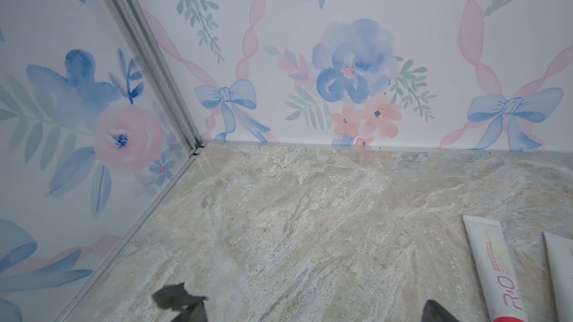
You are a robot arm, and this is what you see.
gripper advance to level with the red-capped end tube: 4.7 inches
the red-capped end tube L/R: right
